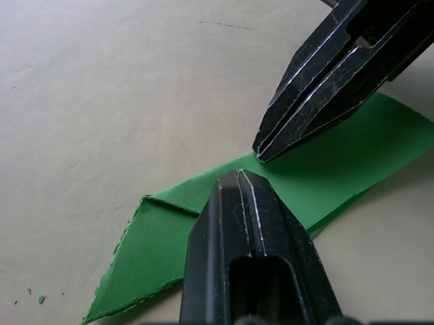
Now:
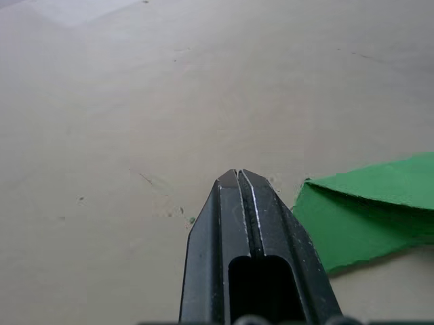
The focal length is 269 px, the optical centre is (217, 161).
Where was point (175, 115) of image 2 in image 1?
[15, 178]
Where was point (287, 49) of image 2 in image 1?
[152, 41]
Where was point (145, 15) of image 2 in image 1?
out of view
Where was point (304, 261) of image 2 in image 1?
on the gripper
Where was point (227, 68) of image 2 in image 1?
[81, 86]
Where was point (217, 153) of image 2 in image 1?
[72, 217]
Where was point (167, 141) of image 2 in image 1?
[9, 219]
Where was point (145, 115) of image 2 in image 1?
out of view
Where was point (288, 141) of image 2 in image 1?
[155, 175]
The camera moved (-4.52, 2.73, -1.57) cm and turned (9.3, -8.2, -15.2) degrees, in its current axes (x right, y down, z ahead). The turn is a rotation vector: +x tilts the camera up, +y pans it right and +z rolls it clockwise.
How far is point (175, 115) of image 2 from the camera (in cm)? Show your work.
Same point in image 1: (15, 178)
Lens distortion: small
With the camera's turn undone = (15, 178) rotated by (-9.3, 8.2, 15.2) degrees = (65, 174)
Parallax in x = 65 - 175 = -110 px
Pixels from centre = 65 - 217 = -152 px
Depth = (focal length * move right - pixels from centre * move ahead) / parallax = (269 * (-4.52) - (-152) * (-1.57)) / (-110) = (-1215.88 - 238.64) / (-110) = -1454.52 / (-110) = 13.2 cm
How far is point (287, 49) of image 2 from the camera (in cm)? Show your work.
Same point in image 1: (152, 41)
Lens distortion: small
With the camera's turn undone = (152, 41) rotated by (-9.3, 8.2, 15.2) degrees = (219, 84)
Parallax in x = 219 - 287 = -68 px
Pixels from centre = 219 - 217 = 2 px
Depth = (focal length * move right - pixels from centre * move ahead) / parallax = (269 * (-4.52) - 2 * (-1.57)) / (-68) = (-1215.88 - (-3.14)) / (-68) = -1212.74 / (-68) = 17.8 cm
